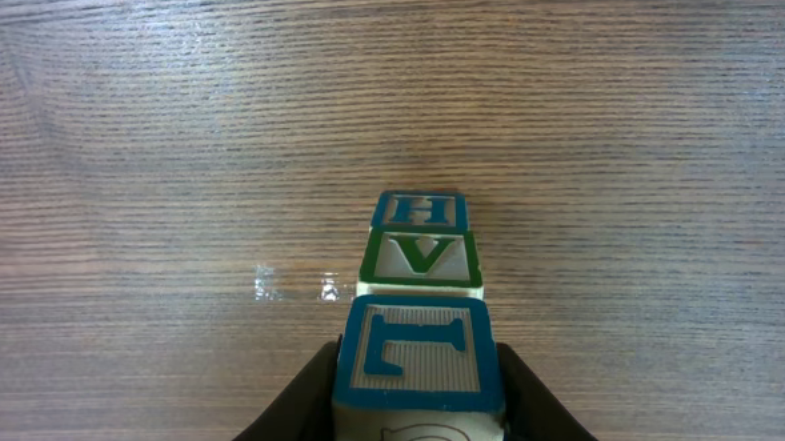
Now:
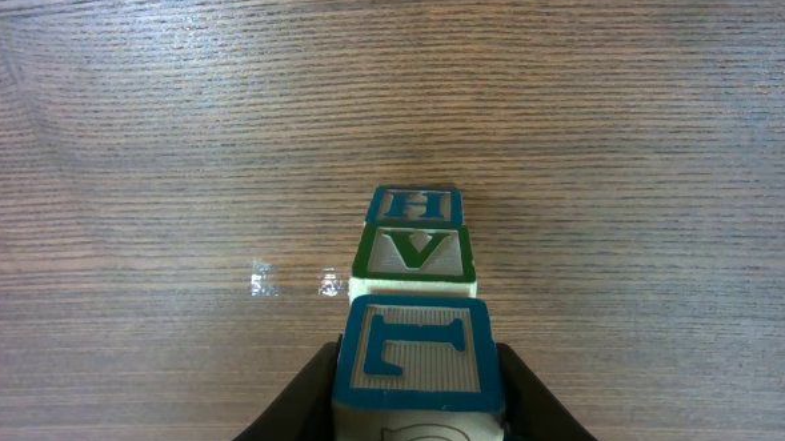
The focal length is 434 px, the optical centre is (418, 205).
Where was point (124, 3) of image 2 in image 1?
[133, 9]
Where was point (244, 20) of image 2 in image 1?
[251, 27]
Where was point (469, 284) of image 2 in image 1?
[475, 289]
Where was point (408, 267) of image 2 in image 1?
[415, 272]
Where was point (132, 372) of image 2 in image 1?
[134, 376]
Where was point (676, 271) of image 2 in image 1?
[678, 276]
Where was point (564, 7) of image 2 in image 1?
[568, 15]
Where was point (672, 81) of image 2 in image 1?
[674, 89]
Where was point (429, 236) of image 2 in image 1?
[435, 241]
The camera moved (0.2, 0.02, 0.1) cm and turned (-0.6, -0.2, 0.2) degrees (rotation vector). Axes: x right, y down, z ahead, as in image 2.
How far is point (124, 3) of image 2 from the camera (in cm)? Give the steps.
Same point in image 1: (133, 9)
Lens distortion: small
Corrected for the turn = (133, 9) rotated by (0.6, 0.2, -0.2) degrees = (133, 5)
Shift in x = 133 − 124 = 9 px, too small to triangulate
Estimated depth ≈ 13.1 cm
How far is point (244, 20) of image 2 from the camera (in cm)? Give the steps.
Same point in image 1: (251, 27)
Lens distortion: small
Corrected for the turn = (251, 27) rotated by (0.6, 0.2, -0.2) degrees = (251, 22)
Shift in x = 251 − 244 = 7 px, too small to triangulate
Estimated depth ≈ 13.3 cm
